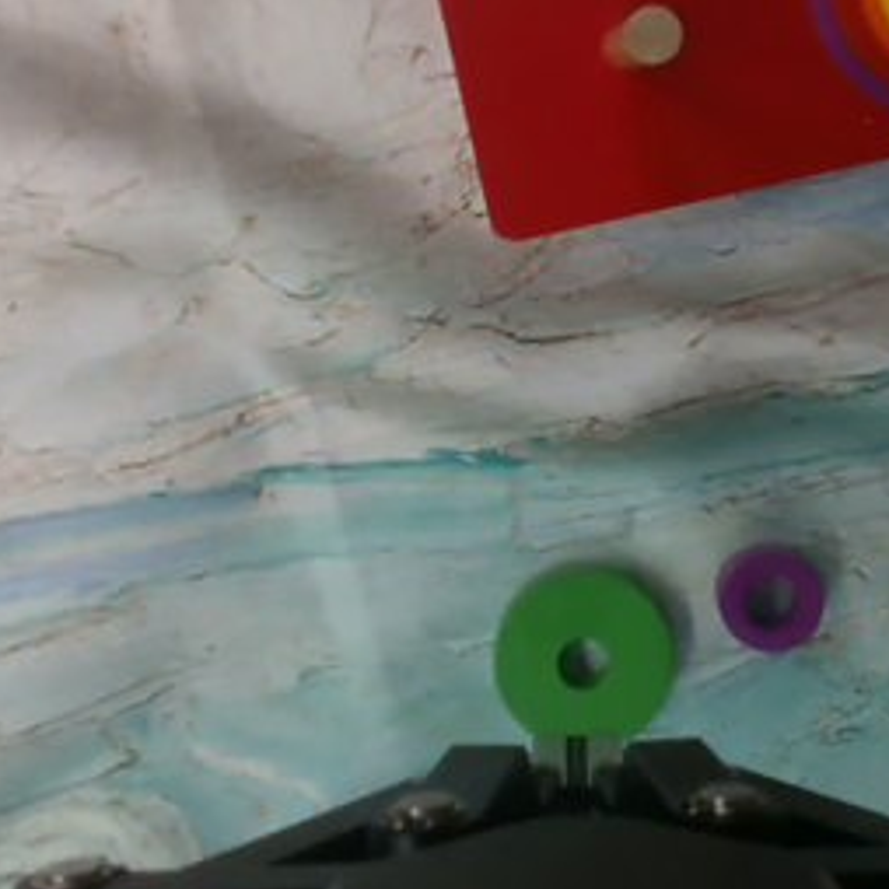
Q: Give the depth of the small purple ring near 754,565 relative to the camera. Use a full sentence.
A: The camera sees the small purple ring near 754,565 at a depth of 29.5 cm.
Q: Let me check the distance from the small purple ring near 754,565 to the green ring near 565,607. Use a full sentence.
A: The green ring near 565,607 lies at a distance from the small purple ring near 754,565 of about 3.6 cm.
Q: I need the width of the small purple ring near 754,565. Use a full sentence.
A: The width of the small purple ring near 754,565 is 2.0 cm.
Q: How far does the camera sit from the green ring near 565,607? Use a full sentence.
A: The estimated depth of the green ring near 565,607 from the camera is 29.4 cm.
